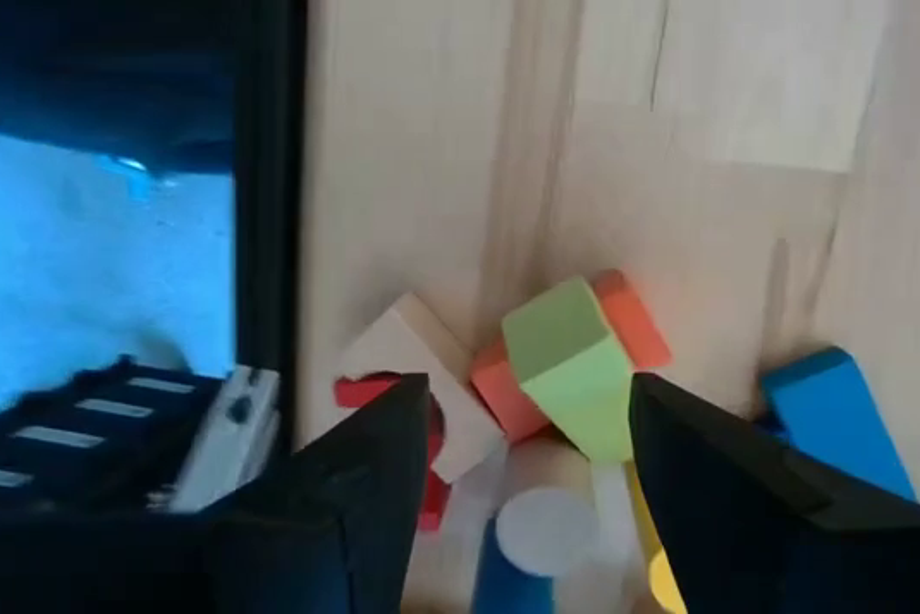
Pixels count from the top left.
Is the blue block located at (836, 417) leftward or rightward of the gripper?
right

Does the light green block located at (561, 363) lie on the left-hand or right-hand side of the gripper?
right

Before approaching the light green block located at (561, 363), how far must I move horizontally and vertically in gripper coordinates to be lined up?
1.3 centimeters right and 2.0 centimeters down

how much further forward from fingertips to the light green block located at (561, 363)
5.5 centimeters

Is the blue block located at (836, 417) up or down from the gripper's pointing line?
down

